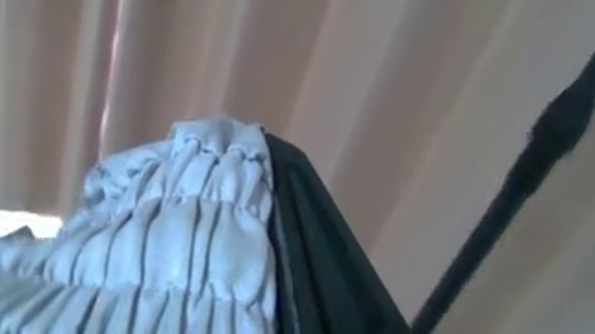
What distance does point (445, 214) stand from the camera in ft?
2.94

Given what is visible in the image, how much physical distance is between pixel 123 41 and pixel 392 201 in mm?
455

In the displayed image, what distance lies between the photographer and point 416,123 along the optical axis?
2.729 feet

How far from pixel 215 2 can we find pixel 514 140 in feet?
1.40

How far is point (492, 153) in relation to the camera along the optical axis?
32.62 inches

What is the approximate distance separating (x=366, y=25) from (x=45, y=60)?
495mm

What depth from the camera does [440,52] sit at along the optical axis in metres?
0.78

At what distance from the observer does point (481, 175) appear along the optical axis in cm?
84.9

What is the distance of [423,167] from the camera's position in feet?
2.83

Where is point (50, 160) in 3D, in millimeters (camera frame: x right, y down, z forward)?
(-444, -12, 1031)

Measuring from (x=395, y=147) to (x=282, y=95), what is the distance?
0.17 metres

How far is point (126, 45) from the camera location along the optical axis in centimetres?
86.0

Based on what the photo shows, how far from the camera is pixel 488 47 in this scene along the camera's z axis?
75.4cm

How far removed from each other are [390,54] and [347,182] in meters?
0.21

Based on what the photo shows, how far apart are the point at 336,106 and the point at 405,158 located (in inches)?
4.63

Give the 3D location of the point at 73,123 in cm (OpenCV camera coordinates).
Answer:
(-38.5, -7.5, 98.9)

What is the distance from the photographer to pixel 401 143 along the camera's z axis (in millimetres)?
854

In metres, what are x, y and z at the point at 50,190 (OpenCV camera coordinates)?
(-0.462, 0.043, 1.073)
